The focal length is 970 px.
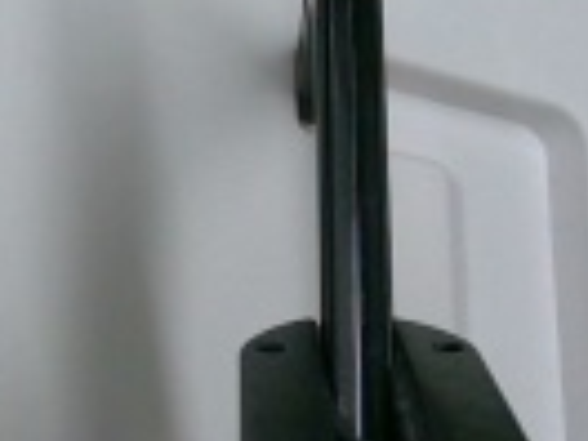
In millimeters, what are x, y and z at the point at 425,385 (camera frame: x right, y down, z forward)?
(13, 16, 92)

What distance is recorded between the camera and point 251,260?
8.12 inches

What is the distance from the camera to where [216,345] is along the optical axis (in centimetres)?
19.6

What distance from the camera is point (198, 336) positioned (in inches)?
7.68

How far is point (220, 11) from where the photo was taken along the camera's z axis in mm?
224

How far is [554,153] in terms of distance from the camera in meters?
0.261

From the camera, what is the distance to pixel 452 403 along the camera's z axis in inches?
3.51

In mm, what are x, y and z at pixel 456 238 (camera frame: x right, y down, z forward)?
(39, 5, 236)

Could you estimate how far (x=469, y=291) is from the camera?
0.765 ft

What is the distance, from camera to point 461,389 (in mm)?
92

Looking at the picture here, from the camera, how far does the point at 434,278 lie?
22.9cm
